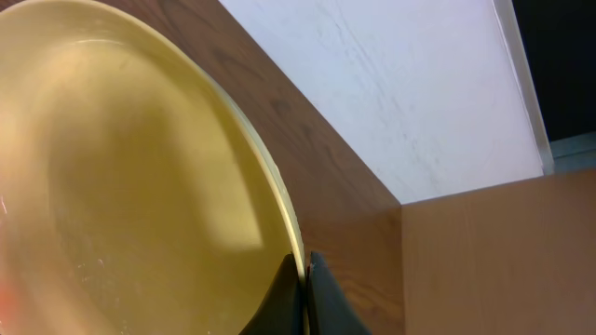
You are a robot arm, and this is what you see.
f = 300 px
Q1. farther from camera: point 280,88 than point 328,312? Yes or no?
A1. yes

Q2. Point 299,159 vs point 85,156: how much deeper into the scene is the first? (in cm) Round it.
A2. ~45 centimeters

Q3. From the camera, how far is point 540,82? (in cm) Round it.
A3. ~64 centimeters

